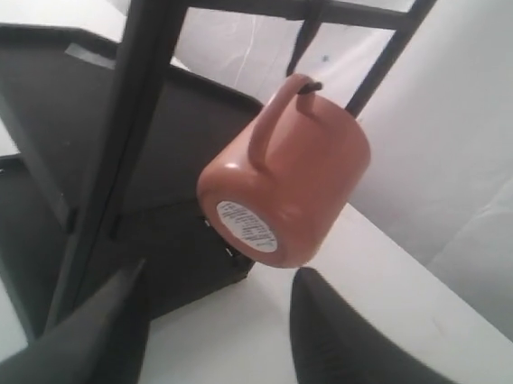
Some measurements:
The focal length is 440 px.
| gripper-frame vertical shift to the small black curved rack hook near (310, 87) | Up: 3.1 centimetres. |
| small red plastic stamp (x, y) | Not visible. |
